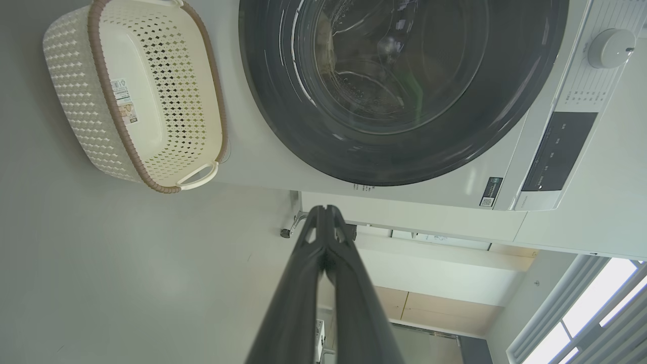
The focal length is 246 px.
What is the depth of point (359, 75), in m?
0.472
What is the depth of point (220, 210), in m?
0.777
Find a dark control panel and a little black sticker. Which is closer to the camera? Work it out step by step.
Dark control panel: at (558, 151), depth ≈ 40.5 cm
Little black sticker: at (490, 192), depth ≈ 46.3 cm
Depths: 40.5 < 46.3
Closer to the camera: dark control panel
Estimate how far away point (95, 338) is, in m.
0.416
